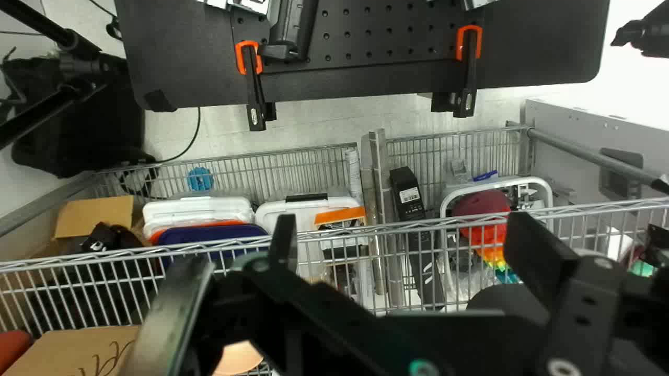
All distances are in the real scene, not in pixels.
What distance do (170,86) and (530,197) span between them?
0.971 meters

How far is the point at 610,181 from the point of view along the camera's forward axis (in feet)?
2.769

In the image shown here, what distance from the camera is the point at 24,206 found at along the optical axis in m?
0.968

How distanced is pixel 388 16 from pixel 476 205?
69.8cm

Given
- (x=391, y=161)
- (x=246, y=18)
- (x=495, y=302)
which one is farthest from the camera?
(x=391, y=161)

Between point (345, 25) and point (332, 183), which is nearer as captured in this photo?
point (345, 25)

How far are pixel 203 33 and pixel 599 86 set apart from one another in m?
1.133

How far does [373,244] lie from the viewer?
1.085 metres

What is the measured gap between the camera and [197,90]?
0.503 m

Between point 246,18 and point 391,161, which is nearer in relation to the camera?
point 246,18

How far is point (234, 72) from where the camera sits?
19.44 inches

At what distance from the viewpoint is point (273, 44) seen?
0.435 m

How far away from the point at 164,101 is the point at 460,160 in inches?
35.48

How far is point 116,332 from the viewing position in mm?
644

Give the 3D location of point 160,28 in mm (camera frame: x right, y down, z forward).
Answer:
(-216, -198, 478)

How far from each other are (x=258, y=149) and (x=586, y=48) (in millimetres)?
991

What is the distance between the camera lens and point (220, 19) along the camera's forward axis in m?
0.472

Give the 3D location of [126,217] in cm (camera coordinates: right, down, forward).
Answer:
(-55.1, 7.9, 102.2)

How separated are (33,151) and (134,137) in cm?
28.8

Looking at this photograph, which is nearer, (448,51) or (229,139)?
(448,51)

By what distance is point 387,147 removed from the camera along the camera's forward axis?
3.695 feet

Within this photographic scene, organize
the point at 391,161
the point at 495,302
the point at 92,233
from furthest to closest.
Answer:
the point at 391,161, the point at 92,233, the point at 495,302

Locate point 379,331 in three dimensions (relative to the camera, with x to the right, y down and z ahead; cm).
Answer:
(0.9, 2.9, 7.8)
